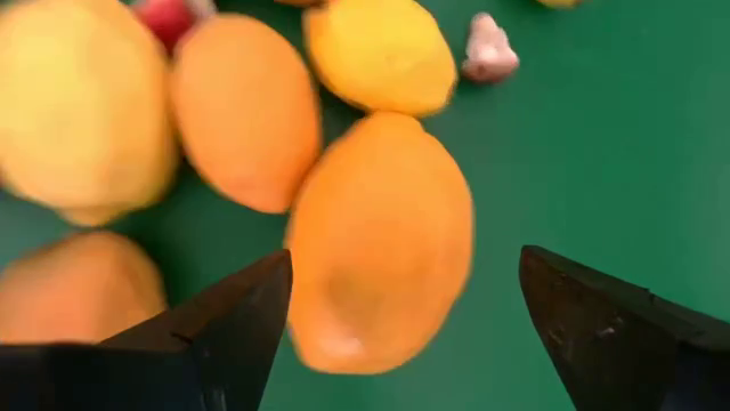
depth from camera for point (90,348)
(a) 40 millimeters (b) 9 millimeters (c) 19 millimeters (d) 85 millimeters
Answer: a
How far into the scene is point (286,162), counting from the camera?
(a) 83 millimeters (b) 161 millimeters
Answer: b
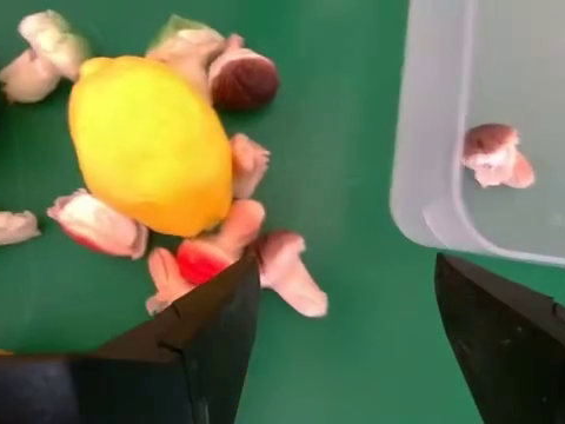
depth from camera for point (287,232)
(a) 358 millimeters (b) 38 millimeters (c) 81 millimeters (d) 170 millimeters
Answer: d
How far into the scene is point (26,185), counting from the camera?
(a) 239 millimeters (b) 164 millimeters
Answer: b
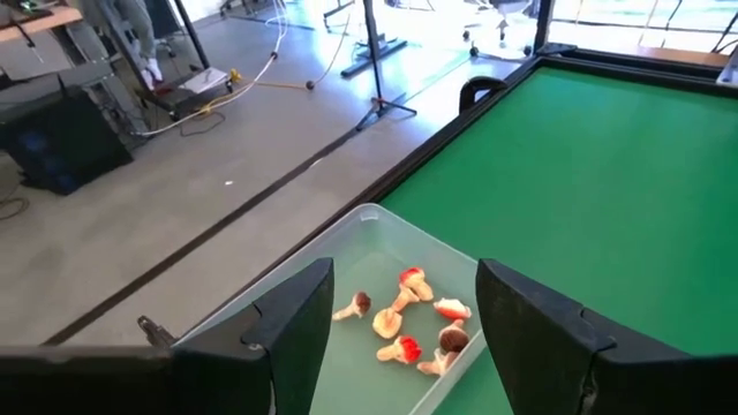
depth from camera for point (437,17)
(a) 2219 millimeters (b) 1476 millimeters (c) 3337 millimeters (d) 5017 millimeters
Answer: c
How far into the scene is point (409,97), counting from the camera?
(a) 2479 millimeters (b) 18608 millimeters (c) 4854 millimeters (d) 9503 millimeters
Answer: a
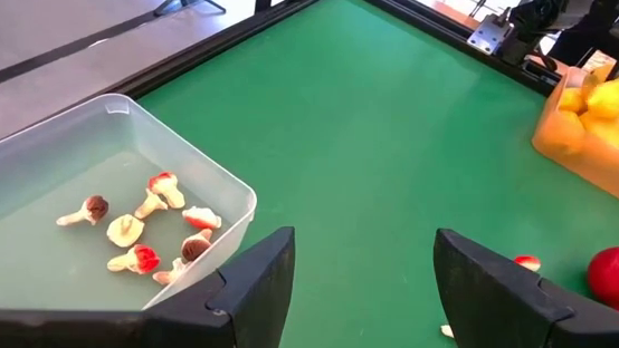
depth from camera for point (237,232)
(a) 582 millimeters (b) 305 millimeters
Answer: b
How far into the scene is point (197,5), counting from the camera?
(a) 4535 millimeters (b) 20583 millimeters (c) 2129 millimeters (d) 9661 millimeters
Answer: c
